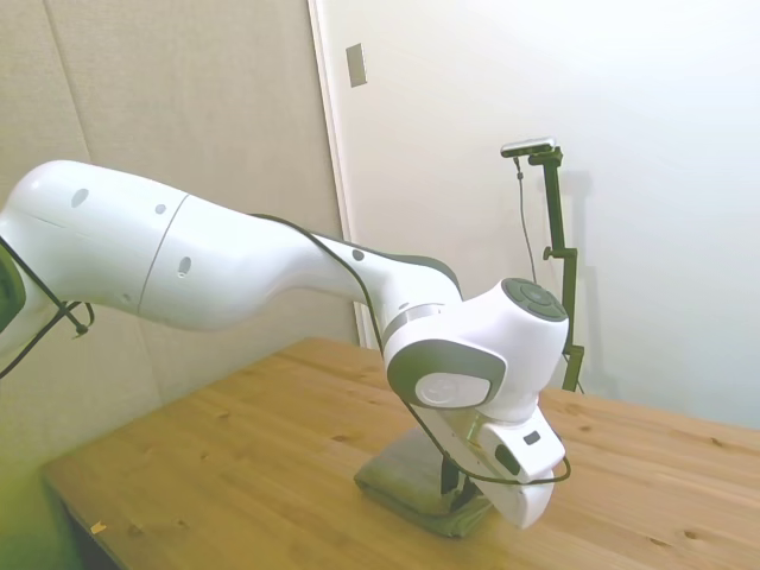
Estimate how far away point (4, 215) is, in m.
0.32
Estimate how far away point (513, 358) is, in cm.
42.8
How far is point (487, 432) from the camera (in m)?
0.48
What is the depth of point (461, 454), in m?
0.56
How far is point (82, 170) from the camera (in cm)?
33.6
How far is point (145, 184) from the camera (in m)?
0.35
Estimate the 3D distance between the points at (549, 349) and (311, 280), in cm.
24.1
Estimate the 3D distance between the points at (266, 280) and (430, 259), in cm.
20.2
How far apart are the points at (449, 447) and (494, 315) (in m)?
0.23
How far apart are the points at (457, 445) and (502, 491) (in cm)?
7.2
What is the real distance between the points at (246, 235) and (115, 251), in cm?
9.1
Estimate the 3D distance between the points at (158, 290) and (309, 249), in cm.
15.5
